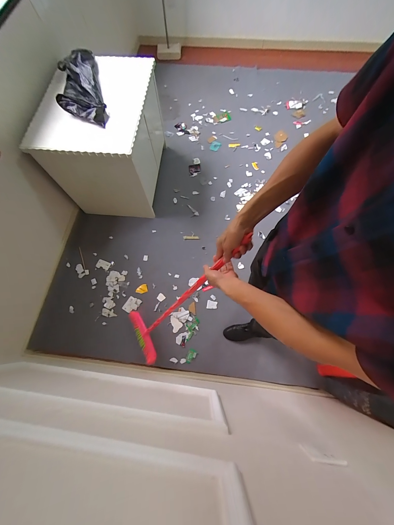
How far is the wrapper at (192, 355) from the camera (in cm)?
126.9
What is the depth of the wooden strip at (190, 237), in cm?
153.6
